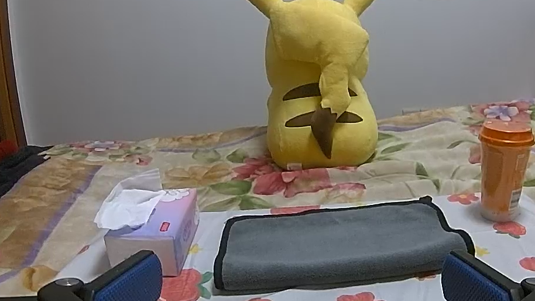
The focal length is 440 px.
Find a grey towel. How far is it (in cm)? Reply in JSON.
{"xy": [387, 240], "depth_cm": 52.8}
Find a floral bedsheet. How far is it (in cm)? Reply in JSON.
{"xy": [32, 233], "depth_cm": 59.2}
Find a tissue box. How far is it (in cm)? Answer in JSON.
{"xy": [169, 230], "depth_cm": 48.9}
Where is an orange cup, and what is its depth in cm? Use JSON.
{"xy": [507, 143], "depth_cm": 54.2}
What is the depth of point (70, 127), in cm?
182.5
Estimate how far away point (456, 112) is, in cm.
118.1
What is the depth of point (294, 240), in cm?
54.7
